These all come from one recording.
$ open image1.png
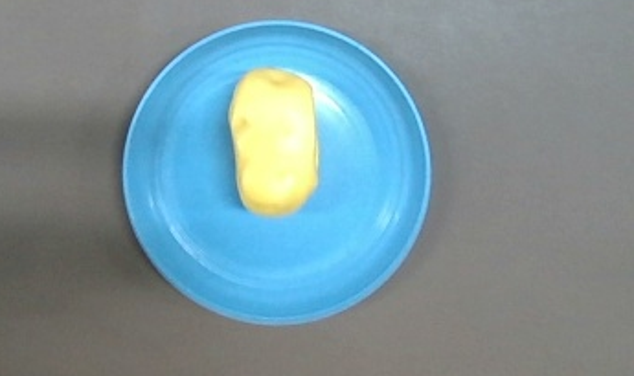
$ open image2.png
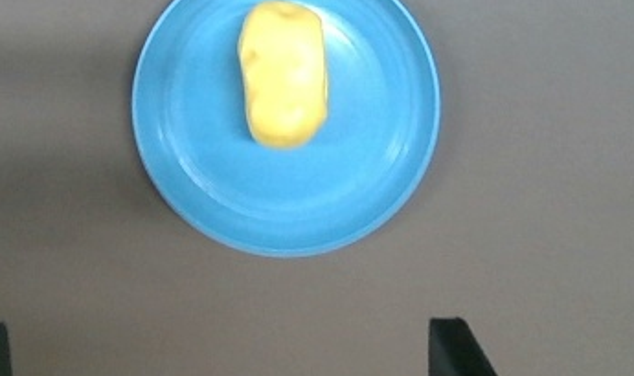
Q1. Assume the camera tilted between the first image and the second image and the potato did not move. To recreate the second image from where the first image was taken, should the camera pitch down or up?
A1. Down.

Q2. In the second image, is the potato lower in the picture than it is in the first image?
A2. No.

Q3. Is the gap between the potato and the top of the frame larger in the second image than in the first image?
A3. No.

